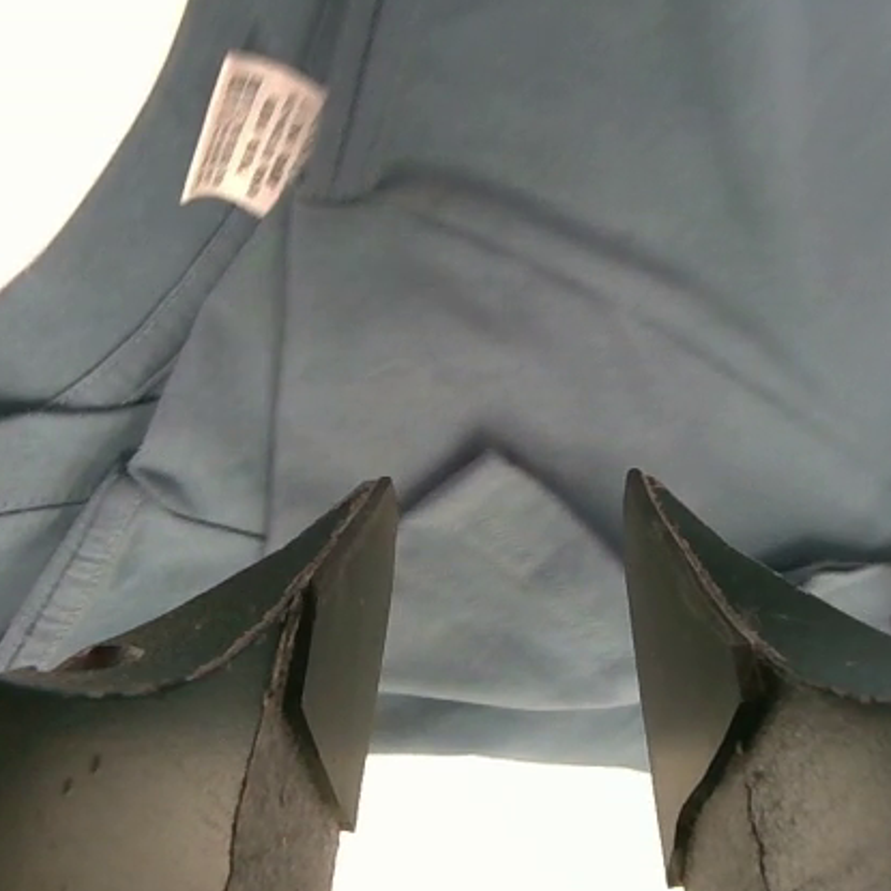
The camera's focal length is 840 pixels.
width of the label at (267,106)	0.018 metres
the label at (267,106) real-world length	0.026 metres
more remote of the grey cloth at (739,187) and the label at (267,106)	the grey cloth
